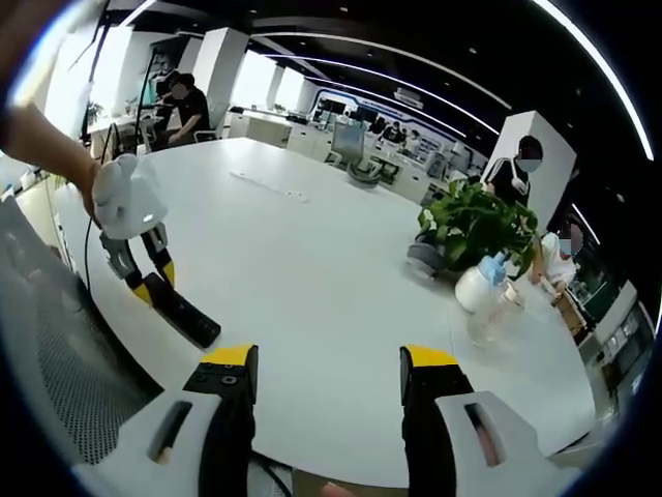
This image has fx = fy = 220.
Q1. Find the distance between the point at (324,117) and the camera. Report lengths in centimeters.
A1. about 466.1 centimeters

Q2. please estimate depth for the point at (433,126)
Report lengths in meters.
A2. about 4.614 meters

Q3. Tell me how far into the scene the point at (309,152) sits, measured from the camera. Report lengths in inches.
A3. about 109.8 inches

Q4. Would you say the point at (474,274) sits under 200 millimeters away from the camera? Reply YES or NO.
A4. NO

